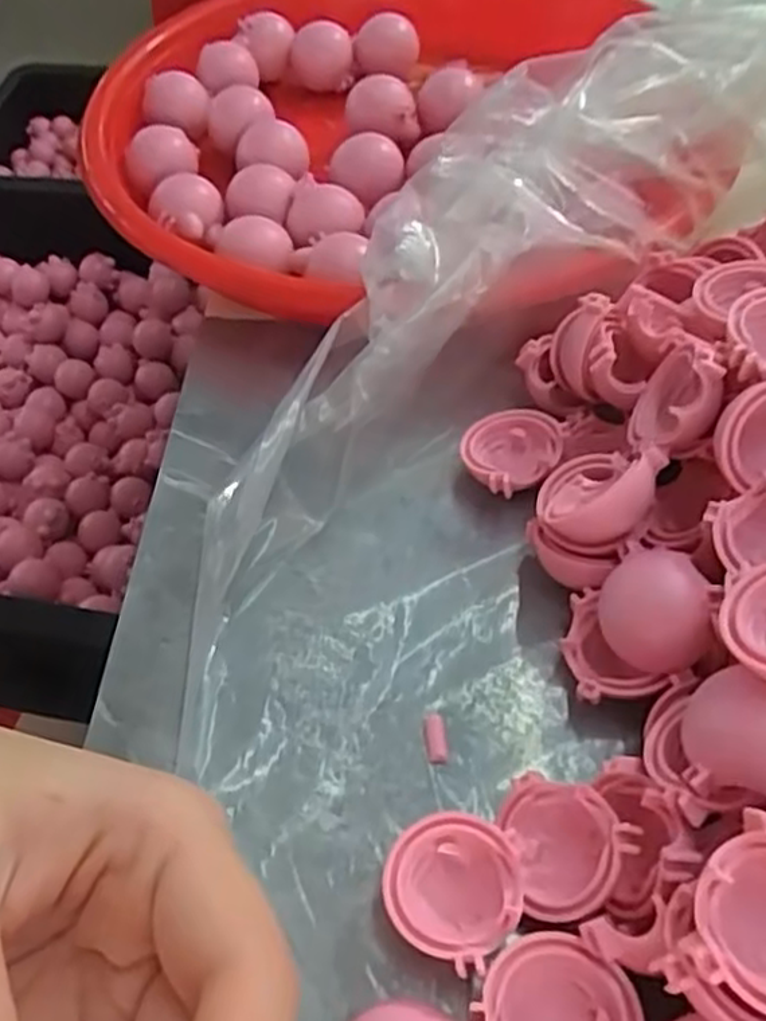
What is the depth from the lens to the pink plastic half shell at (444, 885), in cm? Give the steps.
Opposite edges: (462, 812), (462, 979)
Real size across the view ≈ 3.6 cm
Size in the image = 979 - 812 = 167 px
Focal length ≈ 880 px
Distance = focal length × real size / size in the image = 880 × 3.6 / 167 = 19.0 cm
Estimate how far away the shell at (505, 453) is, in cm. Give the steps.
Opposite edges: (458, 452), (564, 452)
Real size across the view ≈ 3.2 cm
Size in the image = 564 - 458 = 106 px
Distance = focal length × real size / size in the image = 880 × 3.2 / 106 = 26.6 cm
